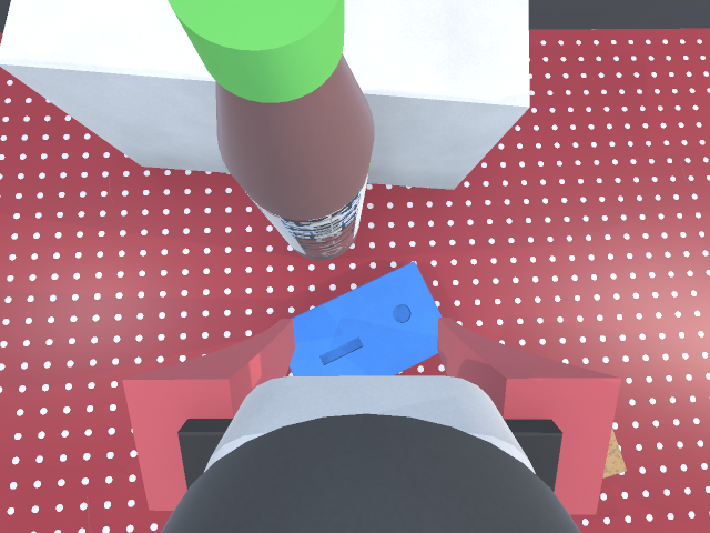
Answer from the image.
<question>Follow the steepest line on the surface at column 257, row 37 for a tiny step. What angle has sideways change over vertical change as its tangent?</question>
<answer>90 deg</answer>
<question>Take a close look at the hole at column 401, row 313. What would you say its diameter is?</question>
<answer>1.1 centimeters</answer>
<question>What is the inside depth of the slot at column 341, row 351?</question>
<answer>0.4 centimeters</answer>
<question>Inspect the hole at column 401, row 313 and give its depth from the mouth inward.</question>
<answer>0.4 centimeters</answer>
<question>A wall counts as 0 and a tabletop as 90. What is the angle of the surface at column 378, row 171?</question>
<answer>0 deg</answer>
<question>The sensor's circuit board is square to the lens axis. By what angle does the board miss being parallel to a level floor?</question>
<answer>8 deg</answer>
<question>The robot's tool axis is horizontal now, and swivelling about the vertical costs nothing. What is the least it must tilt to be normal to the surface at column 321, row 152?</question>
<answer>20 deg</answer>
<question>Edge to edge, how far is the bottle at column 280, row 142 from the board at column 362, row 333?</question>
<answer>2.4 centimeters</answer>
